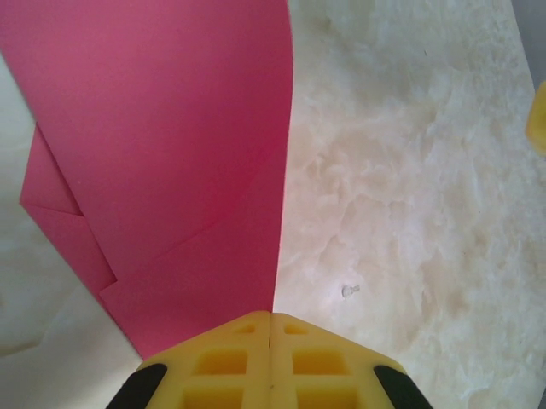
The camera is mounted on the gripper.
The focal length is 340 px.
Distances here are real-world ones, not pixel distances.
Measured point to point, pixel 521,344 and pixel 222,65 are 35.7 cm apart.
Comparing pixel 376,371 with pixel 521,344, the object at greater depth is pixel 521,344.
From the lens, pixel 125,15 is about 12.7 cm away.
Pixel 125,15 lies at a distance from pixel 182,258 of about 9.6 cm.
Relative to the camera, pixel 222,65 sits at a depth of 15.0 cm.
